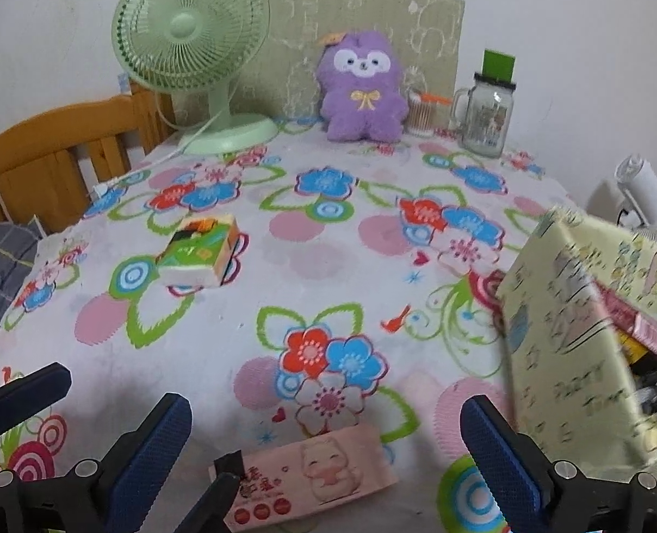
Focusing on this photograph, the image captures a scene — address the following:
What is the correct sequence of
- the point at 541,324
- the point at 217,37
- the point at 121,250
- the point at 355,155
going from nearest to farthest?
1. the point at 541,324
2. the point at 121,250
3. the point at 217,37
4. the point at 355,155

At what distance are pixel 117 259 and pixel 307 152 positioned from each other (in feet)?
0.978

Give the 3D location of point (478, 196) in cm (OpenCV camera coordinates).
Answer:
(18.6, -9.0, 38.4)

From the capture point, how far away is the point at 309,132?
54.3 centimetres

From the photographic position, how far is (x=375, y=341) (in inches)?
8.60

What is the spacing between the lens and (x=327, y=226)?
0.318 m

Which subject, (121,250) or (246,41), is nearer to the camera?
(121,250)

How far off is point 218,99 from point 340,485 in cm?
54.0

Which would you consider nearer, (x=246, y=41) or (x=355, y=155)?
(x=246, y=41)

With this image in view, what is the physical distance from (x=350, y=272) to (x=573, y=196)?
2.428 feet

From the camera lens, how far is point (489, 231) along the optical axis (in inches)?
12.78

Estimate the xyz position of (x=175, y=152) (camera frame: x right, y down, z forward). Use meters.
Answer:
(-0.241, -0.189, 0.477)

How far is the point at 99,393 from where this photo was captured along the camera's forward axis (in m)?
0.177

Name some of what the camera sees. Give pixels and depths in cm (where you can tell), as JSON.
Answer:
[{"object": "toothpick holder", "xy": [420, 113], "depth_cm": 52.0}, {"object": "green desk fan", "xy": [198, 57], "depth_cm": 34.8}, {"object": "green tissue pack", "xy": [199, 252], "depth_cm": 24.8}, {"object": "glass mug jar", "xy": [485, 115]}, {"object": "pink tissue pack", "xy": [308, 478], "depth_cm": 14.0}, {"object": "purple plush toy", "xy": [363, 94], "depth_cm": 46.6}]

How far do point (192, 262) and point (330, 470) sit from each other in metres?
0.178

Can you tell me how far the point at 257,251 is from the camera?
0.290 m

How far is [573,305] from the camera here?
0.425 feet

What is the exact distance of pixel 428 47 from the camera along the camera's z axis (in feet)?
1.666
